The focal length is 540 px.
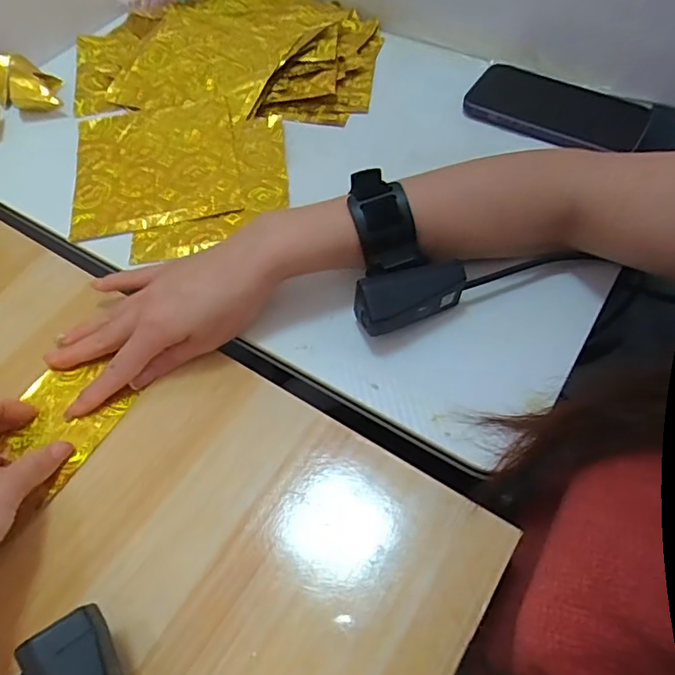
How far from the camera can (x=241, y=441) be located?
0.333 meters

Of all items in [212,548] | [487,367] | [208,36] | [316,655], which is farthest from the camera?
[208,36]

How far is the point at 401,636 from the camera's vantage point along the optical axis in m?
0.270

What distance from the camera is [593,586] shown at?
0.223 metres

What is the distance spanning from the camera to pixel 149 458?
0.329 m

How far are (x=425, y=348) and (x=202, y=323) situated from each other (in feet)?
0.466

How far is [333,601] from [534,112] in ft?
1.431

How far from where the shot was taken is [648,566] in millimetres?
211

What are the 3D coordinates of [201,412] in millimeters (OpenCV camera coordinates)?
(-87, 48, 344)

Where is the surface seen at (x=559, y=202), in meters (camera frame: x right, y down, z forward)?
(0.139, -0.085, 0.338)

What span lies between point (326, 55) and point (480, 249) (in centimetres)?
28.4

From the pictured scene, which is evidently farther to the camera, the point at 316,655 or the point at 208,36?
the point at 208,36

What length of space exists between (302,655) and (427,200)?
26.4 cm

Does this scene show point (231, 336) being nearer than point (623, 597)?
No

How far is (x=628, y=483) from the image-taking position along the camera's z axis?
0.244 m

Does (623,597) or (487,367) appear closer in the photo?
(623,597)

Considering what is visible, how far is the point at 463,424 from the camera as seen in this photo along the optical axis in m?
0.317

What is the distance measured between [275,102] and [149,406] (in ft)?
1.008

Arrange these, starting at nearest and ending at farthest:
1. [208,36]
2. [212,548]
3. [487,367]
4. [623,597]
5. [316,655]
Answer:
[623,597] < [316,655] < [212,548] < [487,367] < [208,36]

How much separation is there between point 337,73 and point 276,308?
10.68 inches

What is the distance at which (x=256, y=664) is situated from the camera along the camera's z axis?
26.7cm

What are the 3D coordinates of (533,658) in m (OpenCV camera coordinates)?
(0.082, 0.134, 0.225)

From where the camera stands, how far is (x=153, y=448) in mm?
332
